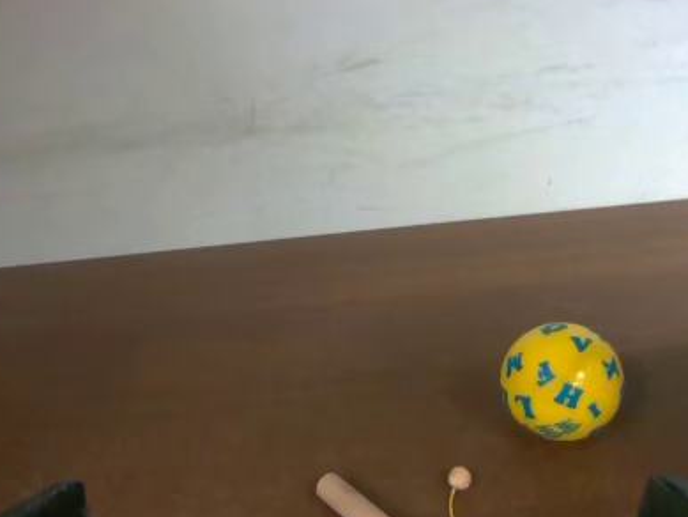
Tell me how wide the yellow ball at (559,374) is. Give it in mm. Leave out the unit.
67
